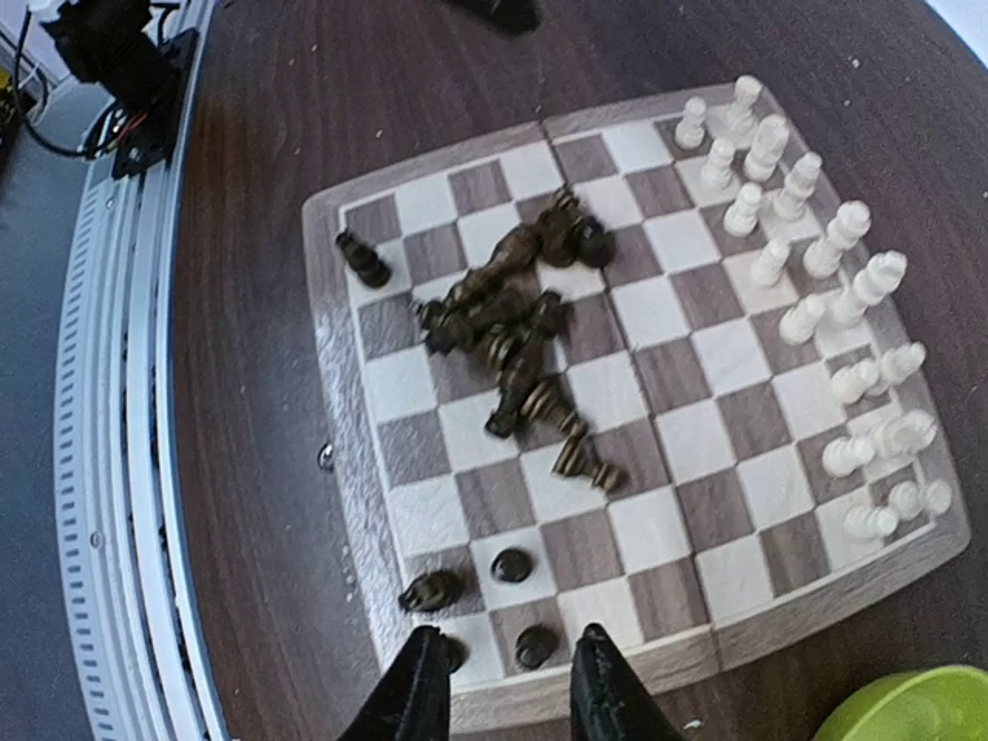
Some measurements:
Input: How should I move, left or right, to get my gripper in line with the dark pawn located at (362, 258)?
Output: left
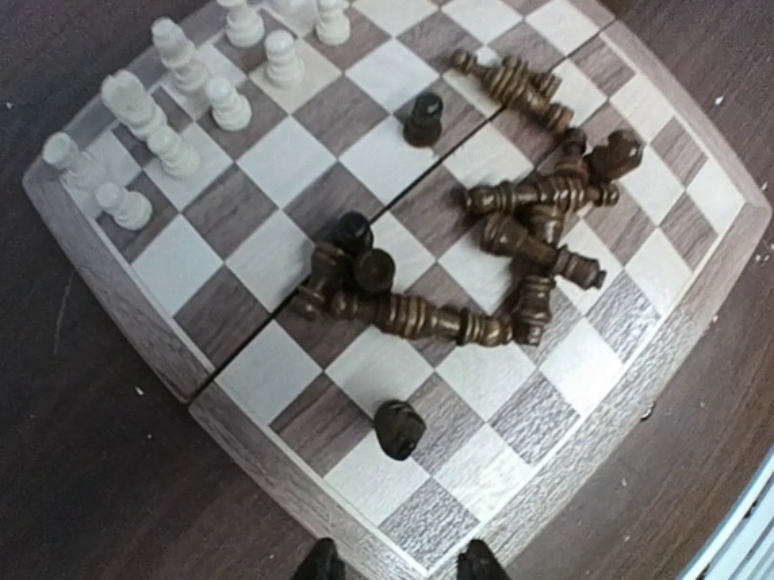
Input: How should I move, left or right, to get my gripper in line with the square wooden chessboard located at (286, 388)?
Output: left
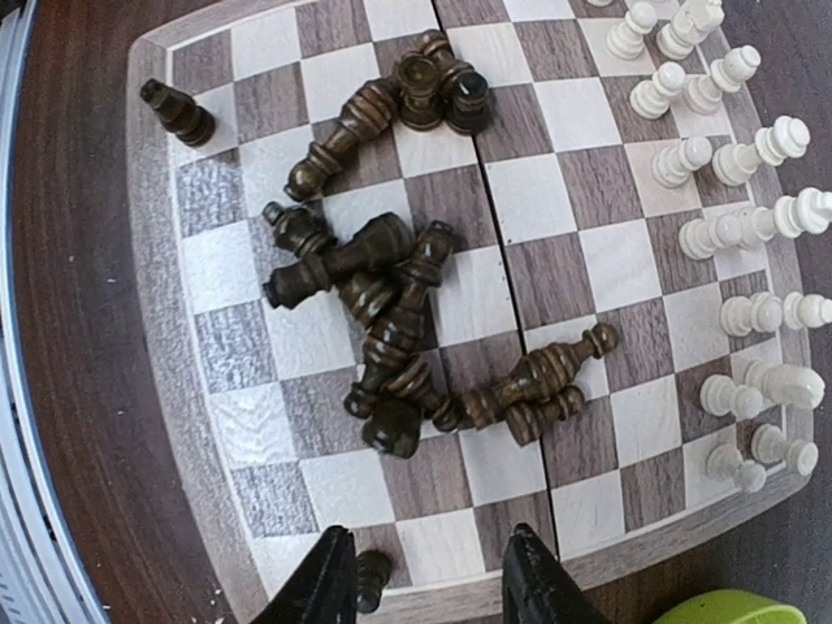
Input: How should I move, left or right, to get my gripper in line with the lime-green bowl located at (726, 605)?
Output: right
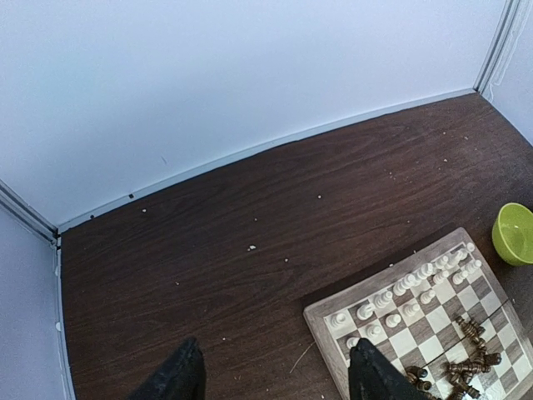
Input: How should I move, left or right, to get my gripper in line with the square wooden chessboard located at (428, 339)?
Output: right
